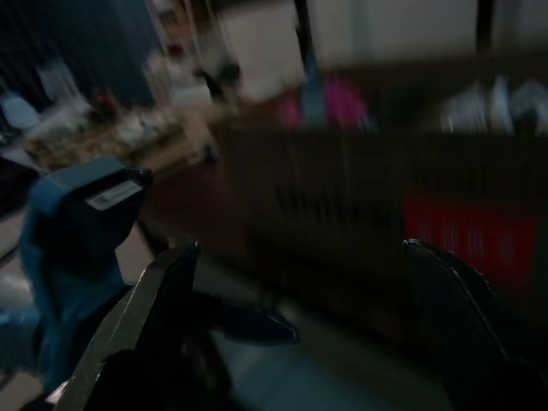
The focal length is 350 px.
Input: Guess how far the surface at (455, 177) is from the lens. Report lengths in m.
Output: It's roughly 0.26 m from the lens.
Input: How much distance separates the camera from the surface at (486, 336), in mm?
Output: I'd say 69 mm.
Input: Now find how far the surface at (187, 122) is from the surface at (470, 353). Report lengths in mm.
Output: Estimated: 1038 mm.
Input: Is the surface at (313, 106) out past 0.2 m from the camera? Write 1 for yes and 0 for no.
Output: 1
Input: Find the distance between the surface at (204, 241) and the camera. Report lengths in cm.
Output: 54 cm from the camera.
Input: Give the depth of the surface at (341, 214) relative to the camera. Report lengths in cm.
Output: The surface at (341, 214) sits about 36 cm away.
